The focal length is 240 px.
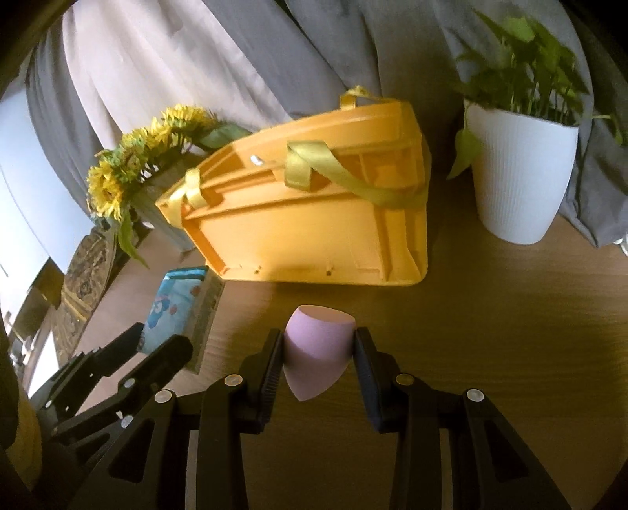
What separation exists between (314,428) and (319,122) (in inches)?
13.58

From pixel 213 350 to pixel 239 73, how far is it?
1.520 feet

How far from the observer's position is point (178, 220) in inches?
9.10

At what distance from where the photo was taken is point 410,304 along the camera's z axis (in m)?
0.211

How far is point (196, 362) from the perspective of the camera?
0.412 ft

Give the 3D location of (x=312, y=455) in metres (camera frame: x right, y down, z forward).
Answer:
(-0.004, 0.139, 0.143)

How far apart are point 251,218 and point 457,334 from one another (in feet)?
0.706

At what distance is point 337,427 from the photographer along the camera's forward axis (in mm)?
155

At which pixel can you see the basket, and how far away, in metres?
(314, 227), 0.211 metres

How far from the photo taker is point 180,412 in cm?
6.1

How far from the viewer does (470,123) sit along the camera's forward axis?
169 millimetres

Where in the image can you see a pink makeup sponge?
[318,348]

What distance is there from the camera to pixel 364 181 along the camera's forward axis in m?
0.142

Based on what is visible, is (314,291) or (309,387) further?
(314,291)

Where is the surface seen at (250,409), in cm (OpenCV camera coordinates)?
(-2.2, 4.6, 6.8)

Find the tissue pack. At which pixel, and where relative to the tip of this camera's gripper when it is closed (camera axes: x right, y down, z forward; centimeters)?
(181, 309), offset (-8.4, -1.2, -0.1)

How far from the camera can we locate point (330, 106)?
31.3 cm

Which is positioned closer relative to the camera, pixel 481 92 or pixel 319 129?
pixel 481 92

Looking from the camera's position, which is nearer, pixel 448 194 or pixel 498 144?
pixel 498 144

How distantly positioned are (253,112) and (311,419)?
1.485ft
